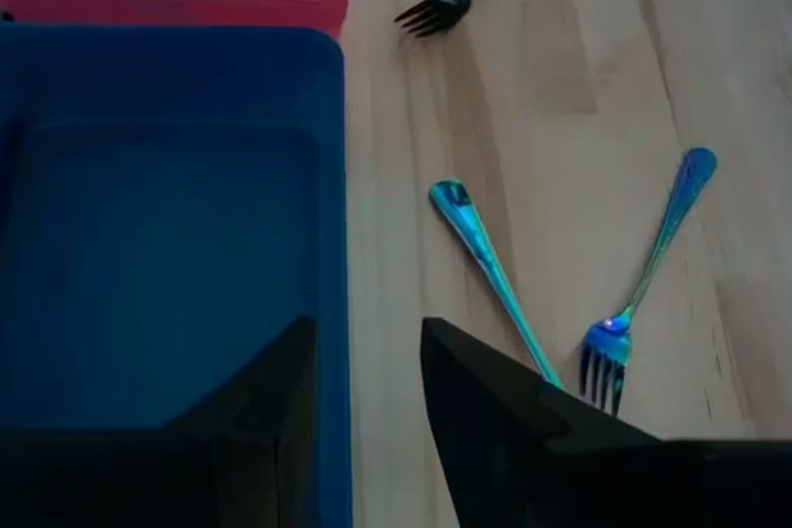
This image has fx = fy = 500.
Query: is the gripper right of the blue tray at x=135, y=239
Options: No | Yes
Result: Yes
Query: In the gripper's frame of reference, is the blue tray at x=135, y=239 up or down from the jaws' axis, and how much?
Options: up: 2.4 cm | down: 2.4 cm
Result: down: 2.4 cm
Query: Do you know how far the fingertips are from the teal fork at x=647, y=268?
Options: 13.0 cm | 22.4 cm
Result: 22.4 cm
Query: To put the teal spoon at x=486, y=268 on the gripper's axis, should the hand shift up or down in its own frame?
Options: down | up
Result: down
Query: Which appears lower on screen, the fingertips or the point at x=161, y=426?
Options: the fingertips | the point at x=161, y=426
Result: the point at x=161, y=426
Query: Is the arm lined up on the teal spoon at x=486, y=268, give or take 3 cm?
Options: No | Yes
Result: No
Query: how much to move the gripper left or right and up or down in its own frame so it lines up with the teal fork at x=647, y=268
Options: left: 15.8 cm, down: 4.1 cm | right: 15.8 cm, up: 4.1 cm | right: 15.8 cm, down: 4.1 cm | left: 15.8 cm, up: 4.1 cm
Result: right: 15.8 cm, down: 4.1 cm
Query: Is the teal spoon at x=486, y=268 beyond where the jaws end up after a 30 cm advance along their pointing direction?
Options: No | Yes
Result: No
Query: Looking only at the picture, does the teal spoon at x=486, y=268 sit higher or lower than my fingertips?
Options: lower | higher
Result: higher
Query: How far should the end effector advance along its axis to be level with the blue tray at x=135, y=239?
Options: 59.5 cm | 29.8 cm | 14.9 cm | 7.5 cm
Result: 14.9 cm
